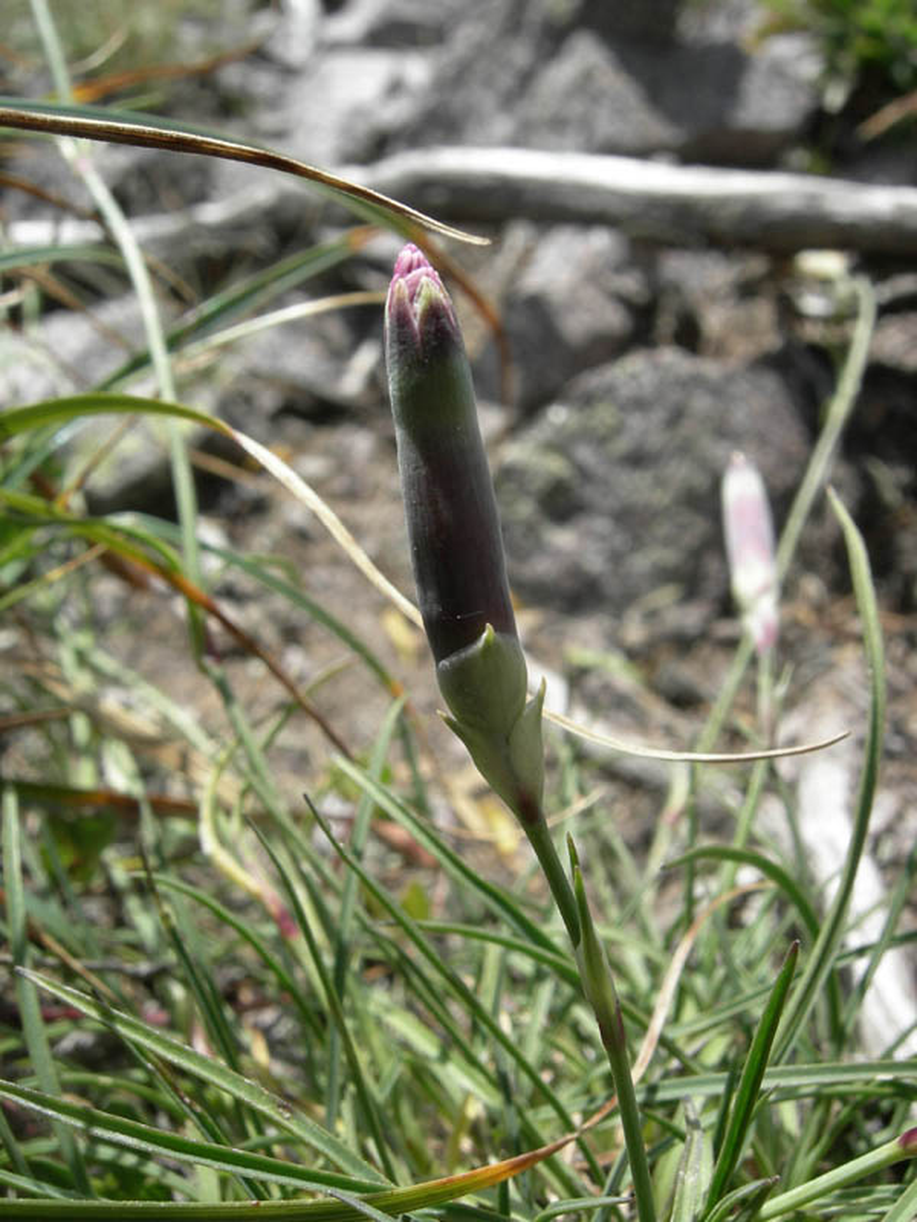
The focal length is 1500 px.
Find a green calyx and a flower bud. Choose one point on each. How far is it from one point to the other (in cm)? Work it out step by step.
Green calyx: at (497, 718), depth ≈ 8.4 cm
Flower bud: at (459, 533), depth ≈ 8.2 cm
Gap across the image ≈ 1.0 cm
Depth gap = 8.4 - 8.2 = 0.2 cm
Total distance = √(gap across the image² + depth gap²) = √(1.0² + 0.2²) = 1.0 cm
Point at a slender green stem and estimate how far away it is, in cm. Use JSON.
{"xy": [555, 876], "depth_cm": 8.3}
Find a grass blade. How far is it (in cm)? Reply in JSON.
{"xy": [867, 784], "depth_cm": 11.0}
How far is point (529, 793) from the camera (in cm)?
8.5
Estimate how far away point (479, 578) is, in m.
0.08
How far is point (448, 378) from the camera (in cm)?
7.9
